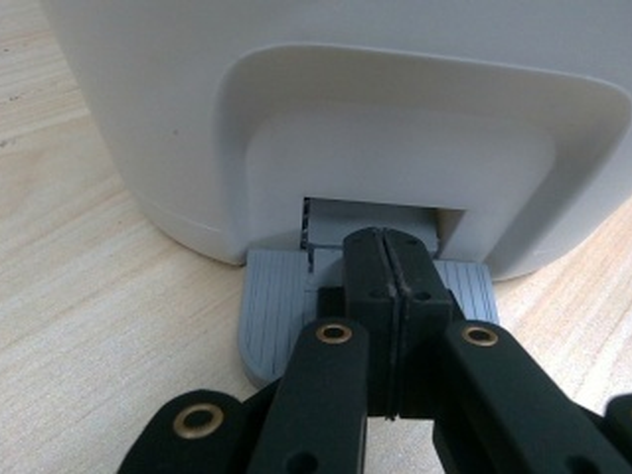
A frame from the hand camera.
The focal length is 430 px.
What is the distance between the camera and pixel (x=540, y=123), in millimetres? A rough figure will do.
79 mm

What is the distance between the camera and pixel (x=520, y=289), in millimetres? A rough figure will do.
131 mm

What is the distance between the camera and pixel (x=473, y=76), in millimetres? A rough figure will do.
65 mm

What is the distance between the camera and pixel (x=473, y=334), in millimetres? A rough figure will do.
70 mm

